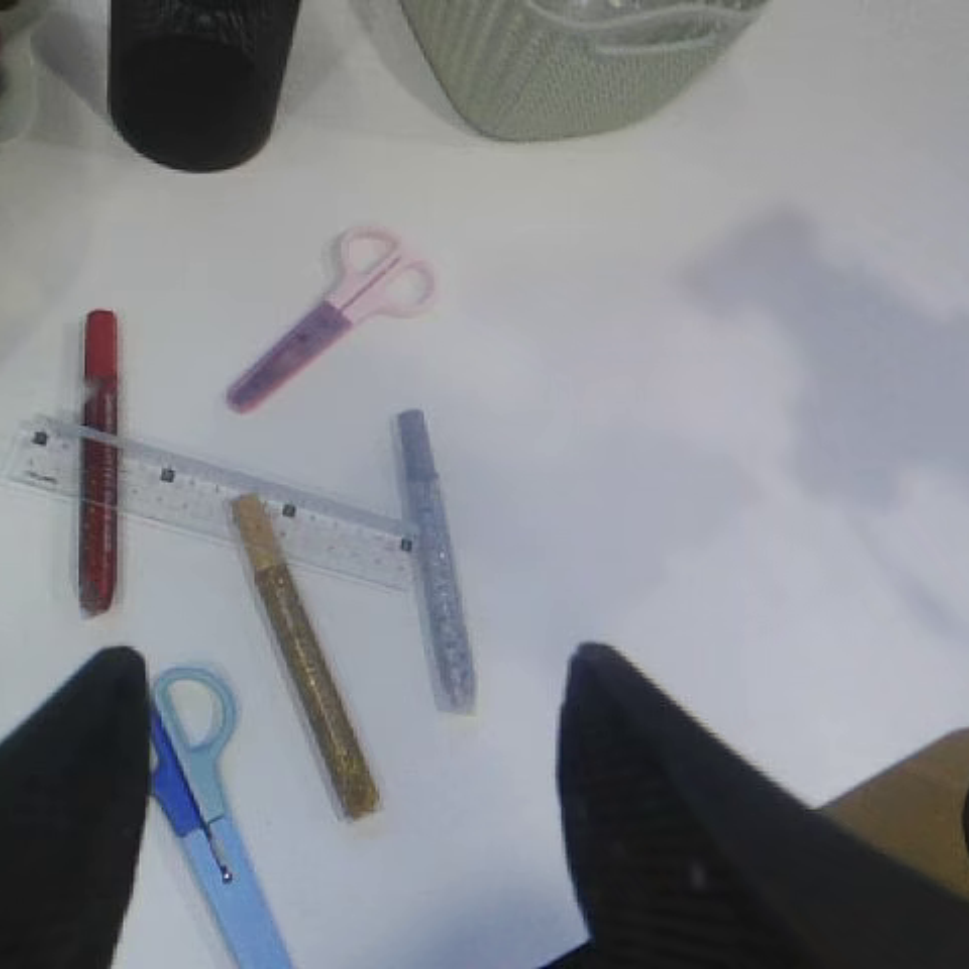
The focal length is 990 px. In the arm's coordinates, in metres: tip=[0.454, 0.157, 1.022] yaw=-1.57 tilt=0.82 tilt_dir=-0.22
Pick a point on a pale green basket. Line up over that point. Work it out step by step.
Pale green basket: pixel (527, 69)
Going straight down, the gripper lands at: (180, 834)
Offset right in the picture ≈ 0.129 m
Offset up in the picture ≈ 0.330 m
Picture right, in the arm's axes = (cos(yaw), sin(yaw)) = (cos(-1.57), sin(-1.57)) = (0.001, -1.000)
Picture up, in the arm's axes = (-sin(yaw), cos(yaw)) = (1.000, 0.001)
Move = offset right × picture right + offset up × picture up = 0.129 × (0.001, -1.000) + 0.330 × (1.000, 0.001) = (0.330, -0.129) m
Target = tip + move = (0.454, 0.157) + (0.330, -0.129) = (0.784, 0.028) m
Length of the move = √(0.330² + (-0.129)²) = 0.354 m
Lined up before the move (within 0.02 m)? 0.354 ≥ 0.02, so no
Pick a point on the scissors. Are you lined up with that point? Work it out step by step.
Scissors: pixel (370, 291)
Going straight down, the gripper lands at: (180, 834)
Offset right in the picture ≈ 0.070 m
Offset up in the picture ≈ 0.237 m
Picture right, in the arm's axes = (cos(yaw), sin(yaw)) = (cos(-1.57), sin(-1.57)) = (0.001, -1.000)
Picture up, in the arm's axes = (-sin(yaw), cos(yaw)) = (1.000, 0.001)
Move = offset right × picture right + offset up × picture up = 0.070 × (0.001, -1.000) + 0.237 × (1.000, 0.001) = (0.237, -0.070) m
Target = tip + move = (0.454, 0.157) + (0.237, -0.070) = (0.691, 0.087) m
Length of the move = √(0.237² + (-0.070)²) = 0.247 m
Lined up (within 0.02 m)? 0.247 ≥ 0.02, so no
